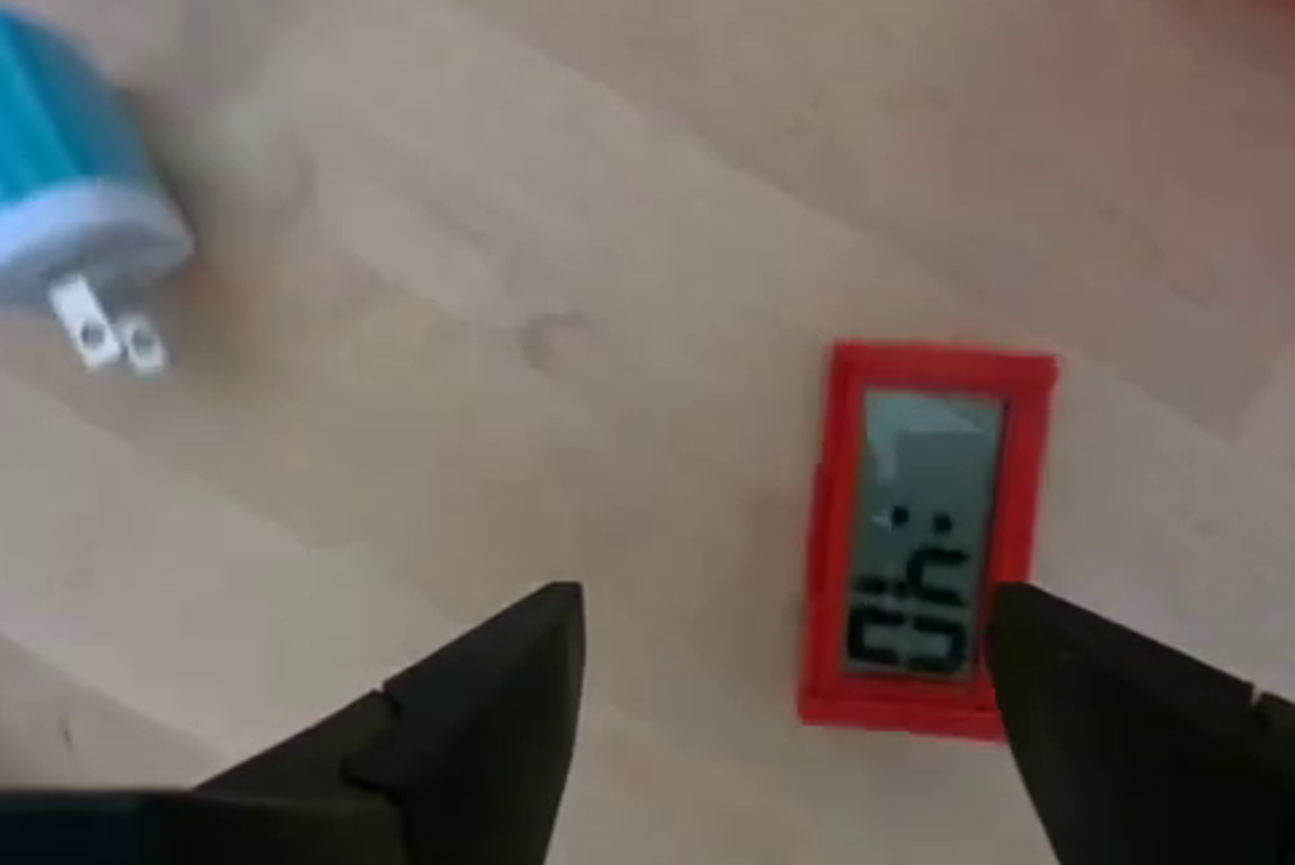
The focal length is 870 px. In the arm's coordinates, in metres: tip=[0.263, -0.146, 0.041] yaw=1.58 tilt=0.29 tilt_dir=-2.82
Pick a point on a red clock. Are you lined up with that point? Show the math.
Red clock: at (924, 539)
Going straight down, the gripper lands at: (782, 547)
Gap right in the picture ~ 0.023 m
Gap up in the picture ~ 0.004 m
Picture right, in the arm's axes = (cos(yaw), sin(yaw)) = (cos(1.58), sin(1.58)) = (-0.009, 1.000)
Picture up, in the arm's axes = (-sin(yaw), cos(yaw)) = (-1.000, -0.009)
Move = gap right * picture right + gap up * picture up = 0.023 * (-0.009, 1.000) + 0.004 * (-1.000, -0.009) = (-0.004, 0.023) m
Goal = tip + move = (0.263, -0.146) + (-0.004, 0.023) = (0.259, -0.123) m
Distance to move = sqrt((-0.004)**2 + 0.023**2) = 0.023 m
Lined up (within 0.02 m)? 0.023 >= 0.02, so no
